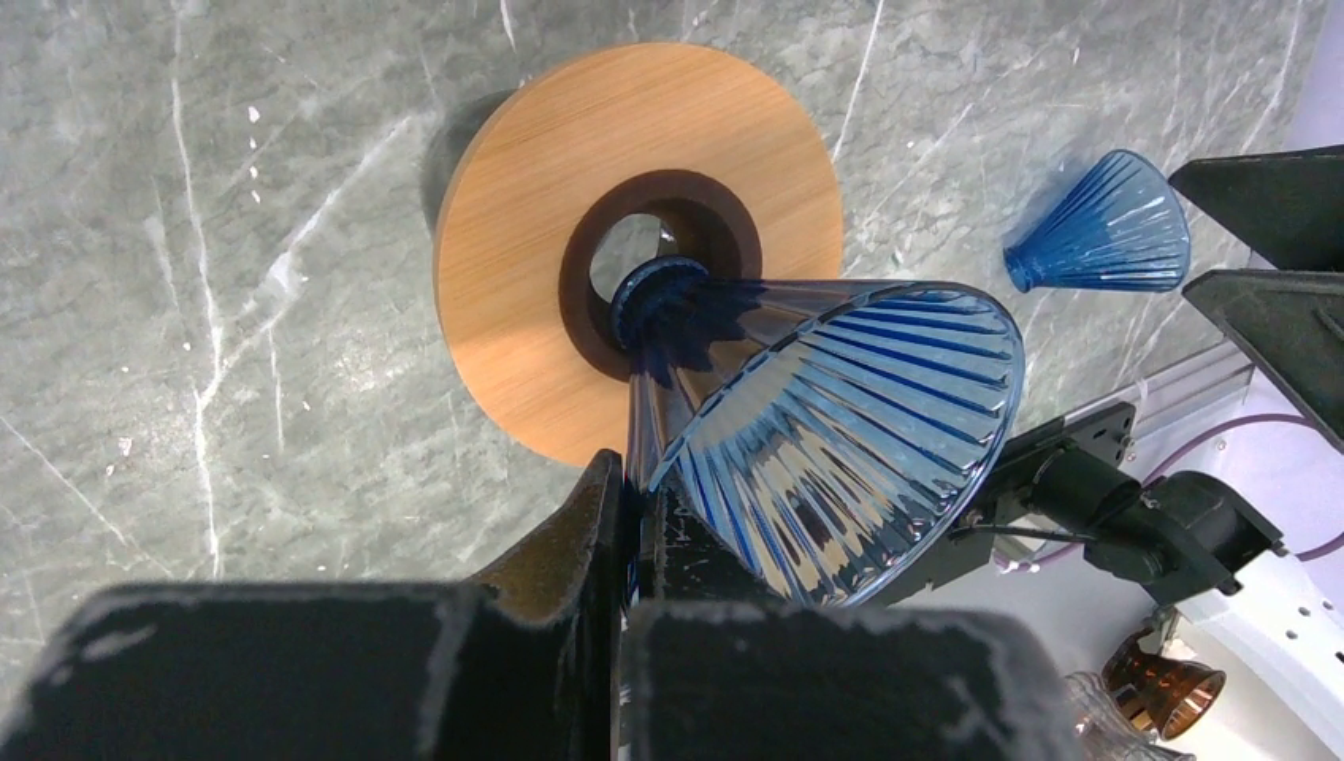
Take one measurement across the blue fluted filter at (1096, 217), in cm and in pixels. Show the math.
Physical span ≈ 7.9 cm
Edges: (1096, 165), (1097, 289)
Apparent span = √((1097 - 1096)² + (289 - 165)²) = 124 px
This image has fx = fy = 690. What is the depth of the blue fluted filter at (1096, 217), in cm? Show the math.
Depth = focal length · physical span / apparent span = 690 · 7.9 / 124 = 44.0 cm
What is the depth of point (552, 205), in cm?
16.7
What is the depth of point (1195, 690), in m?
0.767
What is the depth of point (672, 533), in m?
0.095
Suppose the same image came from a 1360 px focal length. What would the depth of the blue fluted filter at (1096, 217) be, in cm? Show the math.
Depth = focal length · physical span / apparent span = 1360 · 7.9 / 124 = 86.6 cm
